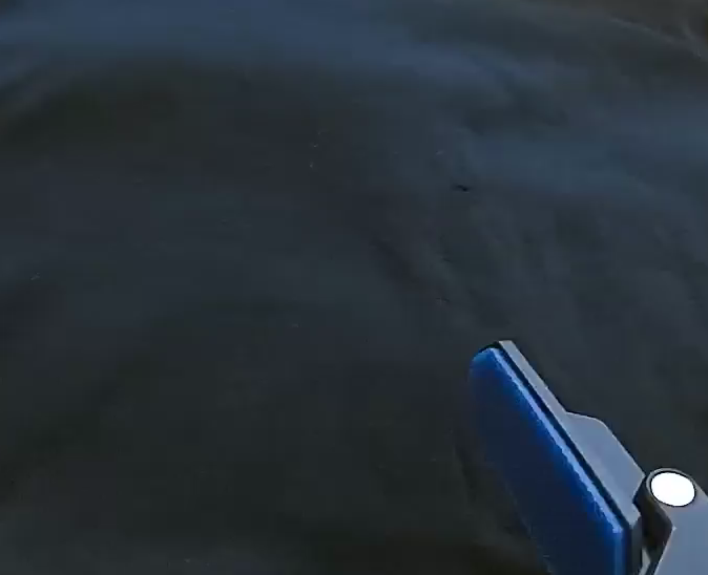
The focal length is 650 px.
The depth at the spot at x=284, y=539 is 141mm.
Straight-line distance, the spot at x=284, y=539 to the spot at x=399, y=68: 166mm.
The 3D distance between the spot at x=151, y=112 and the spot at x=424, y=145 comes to 89mm.
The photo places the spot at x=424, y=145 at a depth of 211mm.
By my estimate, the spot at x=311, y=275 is 175mm from the camera.
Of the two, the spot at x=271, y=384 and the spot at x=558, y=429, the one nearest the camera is the spot at x=558, y=429.
